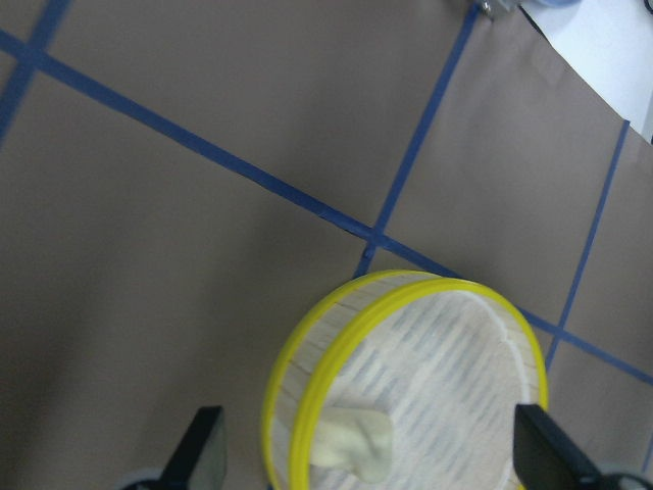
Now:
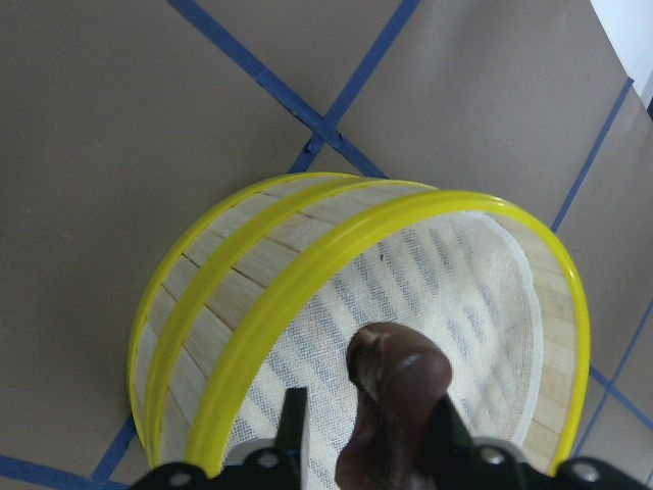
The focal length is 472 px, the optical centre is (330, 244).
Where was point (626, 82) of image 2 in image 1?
[623, 124]
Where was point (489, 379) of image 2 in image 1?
hidden
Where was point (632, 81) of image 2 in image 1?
[628, 122]
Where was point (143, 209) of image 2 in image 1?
[255, 331]
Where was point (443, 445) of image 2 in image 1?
on the gripper
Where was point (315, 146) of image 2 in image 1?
[370, 251]
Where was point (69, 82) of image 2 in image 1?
[196, 255]
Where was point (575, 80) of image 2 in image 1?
[576, 137]
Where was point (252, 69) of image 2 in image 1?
[315, 210]
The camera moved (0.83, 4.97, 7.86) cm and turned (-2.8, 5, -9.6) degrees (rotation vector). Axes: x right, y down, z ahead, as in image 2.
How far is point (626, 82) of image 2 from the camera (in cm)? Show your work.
Match in image 1: (623, 124)
Lens distortion: small
Without the rotation = (623, 124) rotated by (2.8, -5, 9.6) degrees = (588, 151)
Disparity in y = 151 - 82 = 69 px
Pixels from centre = 151 - 244 = -93 px
Depth = (focal length * move down - pixels from centre * move ahead) / disparity = (472 * 4.97 - (-93) * 7.86) / 69 = (2345.84 - (-730.98)) / 69 = 3076.82 / 69 = 44.6 cm
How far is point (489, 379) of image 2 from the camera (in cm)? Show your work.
Match in image 1: hidden, so can't triangulate
Depth ~ 27.4 cm
